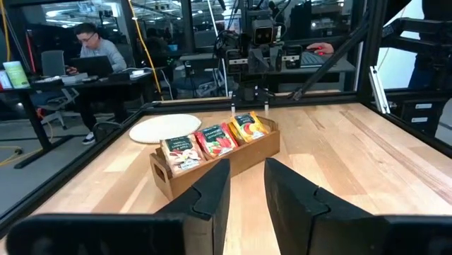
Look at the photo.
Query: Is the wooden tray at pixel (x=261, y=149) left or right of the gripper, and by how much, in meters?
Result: Right: 0.053 m
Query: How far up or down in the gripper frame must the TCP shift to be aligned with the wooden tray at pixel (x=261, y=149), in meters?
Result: Down: 0.130 m
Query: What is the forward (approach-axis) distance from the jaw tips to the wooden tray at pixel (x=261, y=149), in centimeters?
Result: Approximately 30.6 cm
